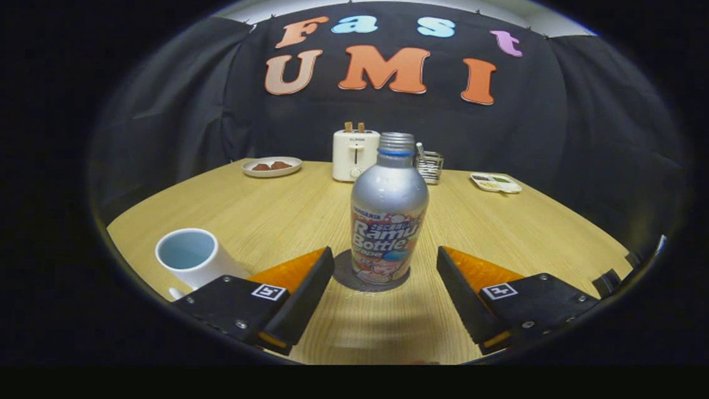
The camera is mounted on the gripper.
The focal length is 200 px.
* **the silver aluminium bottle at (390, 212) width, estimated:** 0.057 m
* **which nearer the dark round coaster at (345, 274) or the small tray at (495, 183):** the dark round coaster
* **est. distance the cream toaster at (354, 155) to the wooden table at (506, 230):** 0.386 m
